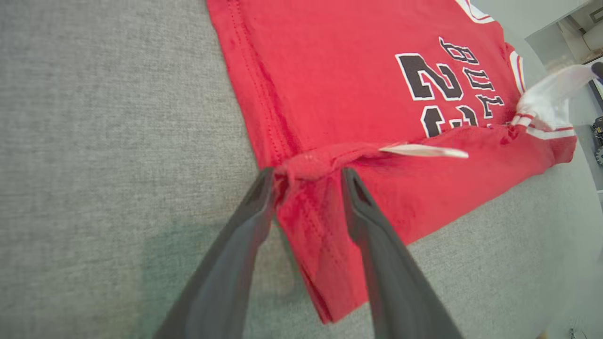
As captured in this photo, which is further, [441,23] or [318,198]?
[441,23]

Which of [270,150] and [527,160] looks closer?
[270,150]

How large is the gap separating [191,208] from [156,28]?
0.094 m

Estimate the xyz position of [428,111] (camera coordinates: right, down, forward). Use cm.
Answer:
(10.4, -4.0, 18.5)

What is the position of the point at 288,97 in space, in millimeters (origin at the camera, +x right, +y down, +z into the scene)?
(-7, -37, 131)

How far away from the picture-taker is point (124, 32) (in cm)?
10.8

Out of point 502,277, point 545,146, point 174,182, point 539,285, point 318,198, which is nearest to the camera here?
point 174,182

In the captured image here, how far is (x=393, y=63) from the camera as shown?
0.604ft

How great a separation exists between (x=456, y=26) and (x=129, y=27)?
1.060ft

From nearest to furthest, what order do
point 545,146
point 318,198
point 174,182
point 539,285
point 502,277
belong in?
point 174,182 → point 318,198 → point 502,277 → point 539,285 → point 545,146

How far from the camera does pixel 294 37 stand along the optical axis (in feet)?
0.489

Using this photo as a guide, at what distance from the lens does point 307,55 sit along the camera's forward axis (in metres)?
0.149

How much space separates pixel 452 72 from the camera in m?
0.220

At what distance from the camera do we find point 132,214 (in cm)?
9.2

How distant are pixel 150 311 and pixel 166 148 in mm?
67

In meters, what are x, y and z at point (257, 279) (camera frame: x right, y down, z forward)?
(-0.020, 0.055, 0.106)

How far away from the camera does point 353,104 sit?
15.3cm

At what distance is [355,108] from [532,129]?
9.71 inches

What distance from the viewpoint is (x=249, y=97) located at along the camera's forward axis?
0.401 feet

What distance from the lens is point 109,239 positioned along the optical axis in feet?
0.285

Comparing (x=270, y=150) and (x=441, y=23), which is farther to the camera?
(x=441, y=23)

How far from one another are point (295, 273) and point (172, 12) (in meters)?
0.153
